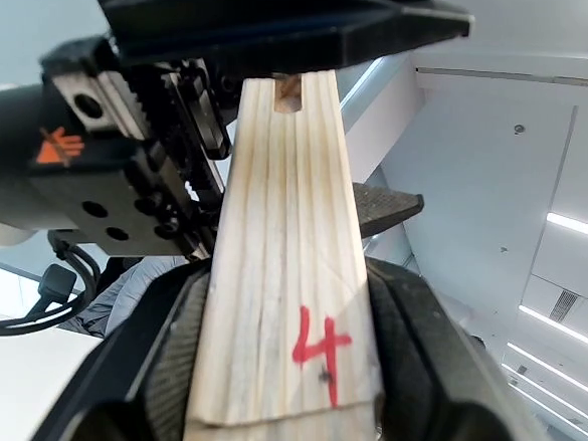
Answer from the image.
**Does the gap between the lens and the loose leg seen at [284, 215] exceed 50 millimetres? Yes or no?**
Yes.

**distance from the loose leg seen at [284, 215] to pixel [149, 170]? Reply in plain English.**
It's about 44 millimetres.

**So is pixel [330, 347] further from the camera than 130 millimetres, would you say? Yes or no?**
No.

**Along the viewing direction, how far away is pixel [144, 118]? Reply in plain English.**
That's 94 millimetres.

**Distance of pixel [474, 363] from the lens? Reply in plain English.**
Depth: 53 millimetres.

